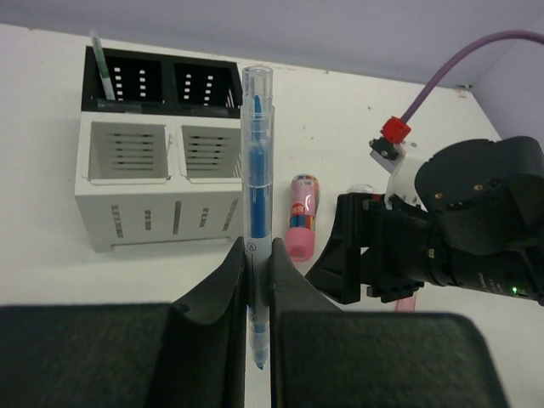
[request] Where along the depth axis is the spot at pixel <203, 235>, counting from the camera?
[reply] 43.3cm
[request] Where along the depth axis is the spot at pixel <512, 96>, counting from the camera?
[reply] 83.4cm
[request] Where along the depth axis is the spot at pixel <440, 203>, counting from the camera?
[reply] 19.9cm
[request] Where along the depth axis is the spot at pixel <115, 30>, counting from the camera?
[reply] 62.8cm
